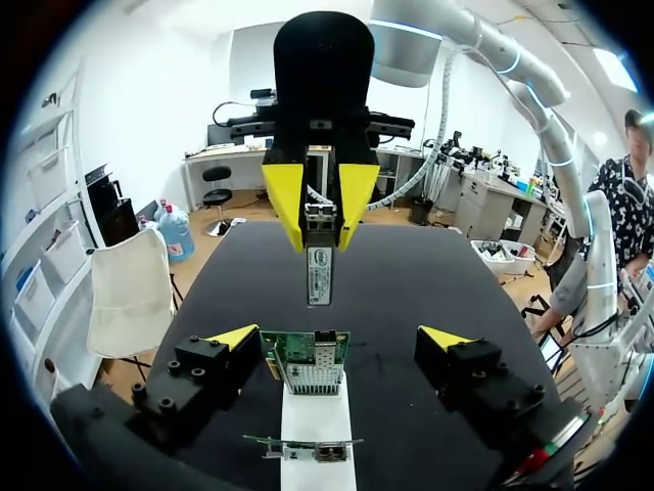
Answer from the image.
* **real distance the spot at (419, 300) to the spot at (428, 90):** 279 centimetres.
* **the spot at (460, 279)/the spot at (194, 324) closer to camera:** The spot at (194, 324).
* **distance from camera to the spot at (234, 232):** 53 centimetres.
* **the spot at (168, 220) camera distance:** 136 centimetres.
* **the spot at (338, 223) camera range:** 13 centimetres.
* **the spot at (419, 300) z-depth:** 37 centimetres.
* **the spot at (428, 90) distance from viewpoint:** 195 centimetres.
